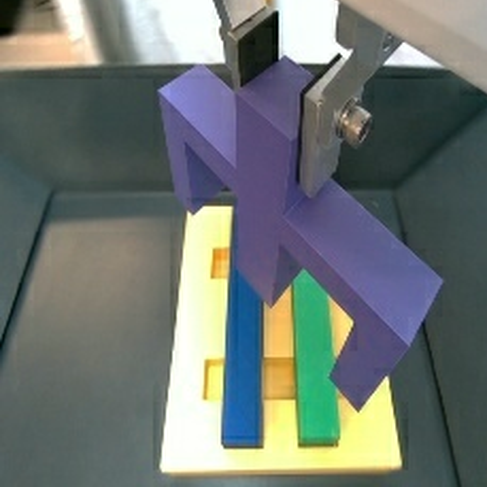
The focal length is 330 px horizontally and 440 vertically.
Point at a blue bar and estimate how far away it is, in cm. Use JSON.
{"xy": [243, 383], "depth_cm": 31.9}
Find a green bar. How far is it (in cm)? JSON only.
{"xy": [317, 420], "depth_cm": 30.6}
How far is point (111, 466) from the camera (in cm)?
35.8
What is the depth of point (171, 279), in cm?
45.3
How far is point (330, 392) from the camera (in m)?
0.316
